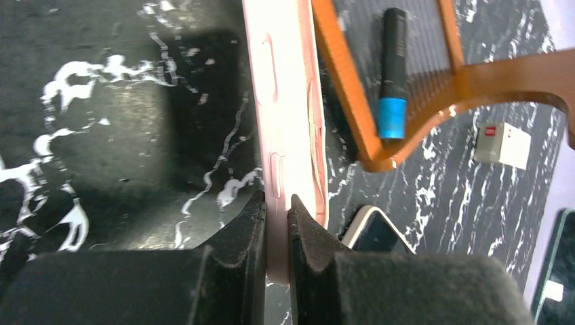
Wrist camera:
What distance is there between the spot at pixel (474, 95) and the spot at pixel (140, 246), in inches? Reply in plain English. The actual distance between the spot at pixel (474, 95) and the spot at pixel (140, 246) is close to 11.5 inches.
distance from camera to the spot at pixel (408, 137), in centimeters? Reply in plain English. From where the picture was taken, the spot at pixel (408, 137) is about 25.0 centimeters away.
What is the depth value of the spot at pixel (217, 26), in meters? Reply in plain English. The spot at pixel (217, 26) sits 0.183 meters from the camera.
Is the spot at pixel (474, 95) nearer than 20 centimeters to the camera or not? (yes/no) no
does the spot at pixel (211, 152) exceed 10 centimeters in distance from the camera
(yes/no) yes
